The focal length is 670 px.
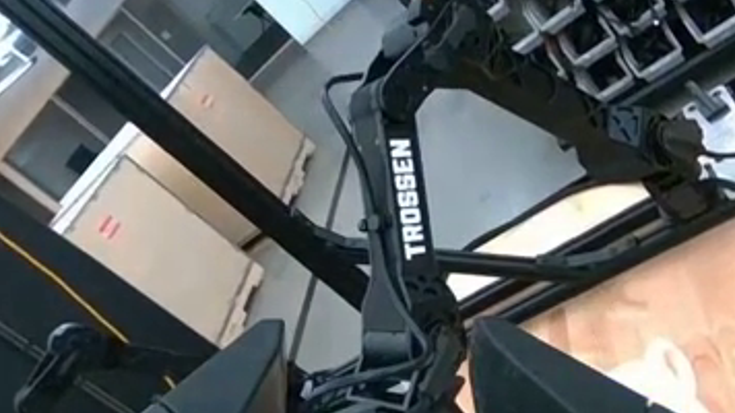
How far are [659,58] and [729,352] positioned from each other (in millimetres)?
1789

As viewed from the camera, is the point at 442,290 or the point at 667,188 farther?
the point at 667,188

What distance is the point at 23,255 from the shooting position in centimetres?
249.4

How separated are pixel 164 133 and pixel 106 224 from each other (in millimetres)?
2839

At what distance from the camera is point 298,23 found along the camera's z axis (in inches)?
221.42

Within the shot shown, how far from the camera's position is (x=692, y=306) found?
2.210 ft

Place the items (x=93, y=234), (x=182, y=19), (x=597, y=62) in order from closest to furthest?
(x=597, y=62), (x=93, y=234), (x=182, y=19)

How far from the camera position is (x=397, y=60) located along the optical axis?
21.92 inches

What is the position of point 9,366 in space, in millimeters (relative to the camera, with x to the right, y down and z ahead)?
(-1274, 568, 2247)

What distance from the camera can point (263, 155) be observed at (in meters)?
4.461

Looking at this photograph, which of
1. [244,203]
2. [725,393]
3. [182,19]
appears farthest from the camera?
[182,19]

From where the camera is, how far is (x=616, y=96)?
2.220 meters

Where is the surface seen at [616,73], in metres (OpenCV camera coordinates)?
(0.790, -0.425, 2.227)

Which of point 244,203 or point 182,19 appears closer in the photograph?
point 244,203

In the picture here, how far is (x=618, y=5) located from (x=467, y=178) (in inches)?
37.98

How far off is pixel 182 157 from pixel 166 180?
327.6 centimetres

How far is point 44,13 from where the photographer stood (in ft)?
2.162

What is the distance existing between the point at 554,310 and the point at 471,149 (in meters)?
2.297

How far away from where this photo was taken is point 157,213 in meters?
3.592

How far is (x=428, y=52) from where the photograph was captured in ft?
1.749

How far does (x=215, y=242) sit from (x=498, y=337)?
3807 mm

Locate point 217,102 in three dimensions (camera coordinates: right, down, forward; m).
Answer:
(-1.006, -0.692, 4.410)

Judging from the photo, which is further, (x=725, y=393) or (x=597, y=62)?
(x=597, y=62)
